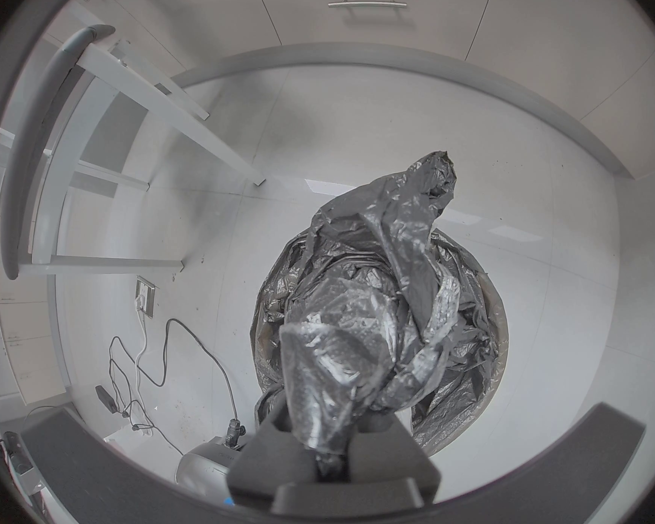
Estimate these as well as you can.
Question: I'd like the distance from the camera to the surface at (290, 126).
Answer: About 43.2 centimeters

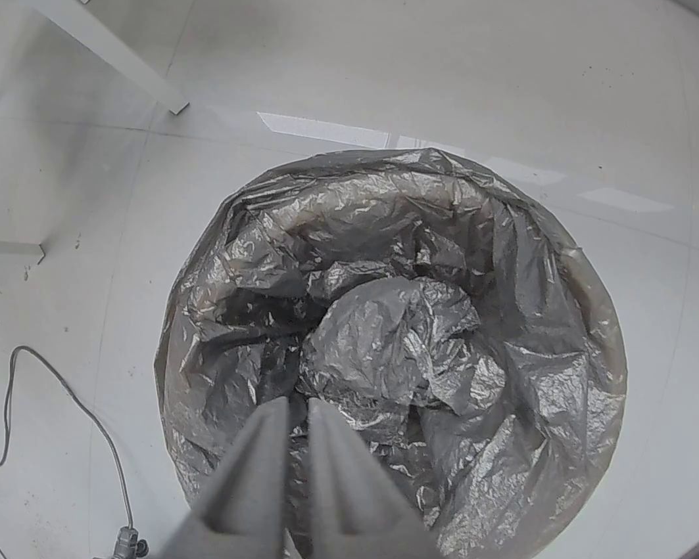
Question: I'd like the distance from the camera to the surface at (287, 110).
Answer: About 38.9 centimeters

